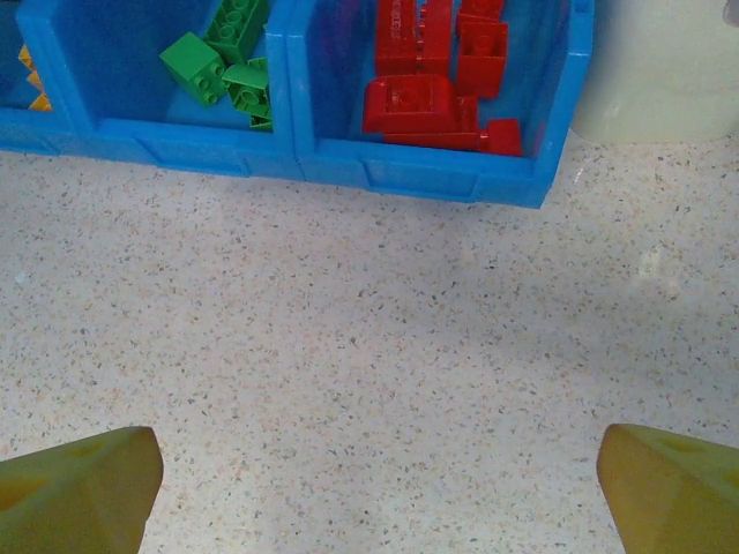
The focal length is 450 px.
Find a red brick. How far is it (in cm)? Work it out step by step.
Location: (426, 92)
Edges: (364, 107), (455, 102)
Apparent span = sqrt((455 - 364)**2 + (107 - 102)**2) = 91 px
True span ~ 6.0 cm
Depth = focal length * true span / apparent span = 450 * 6.0 / 91 = 29.7 cm
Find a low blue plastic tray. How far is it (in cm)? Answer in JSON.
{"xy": [416, 172], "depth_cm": 27.2}
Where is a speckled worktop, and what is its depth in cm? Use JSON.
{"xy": [346, 323], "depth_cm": 29.4}
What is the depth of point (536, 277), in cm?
29.2
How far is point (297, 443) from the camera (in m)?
0.272
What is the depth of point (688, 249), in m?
0.288
